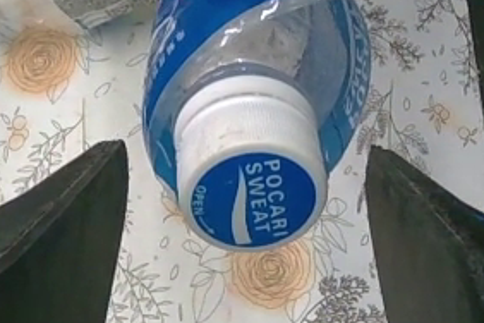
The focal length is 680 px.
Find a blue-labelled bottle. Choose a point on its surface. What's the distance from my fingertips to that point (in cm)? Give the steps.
Where the fingertips would meet: at (246, 161), depth ≈ 14.9 cm
Blue-labelled bottle: at (256, 90), depth ≈ 13.5 cm
Ahead = object depth − fingertip depth = 13.5 − 14.9 = -1.4 cm
Right of the fingertips ≈ 0.2 cm
Down from the fingertips ≈ -1.6 cm
Distance = √(ahead² + right² + down²) = √((-1.4)² + 0.2² + (-1.6)²) = 2.1 cm
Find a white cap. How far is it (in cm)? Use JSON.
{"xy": [249, 158], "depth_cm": 12.4}
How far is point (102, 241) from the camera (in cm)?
12.5
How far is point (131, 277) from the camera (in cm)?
33.1
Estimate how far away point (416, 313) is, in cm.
10.4
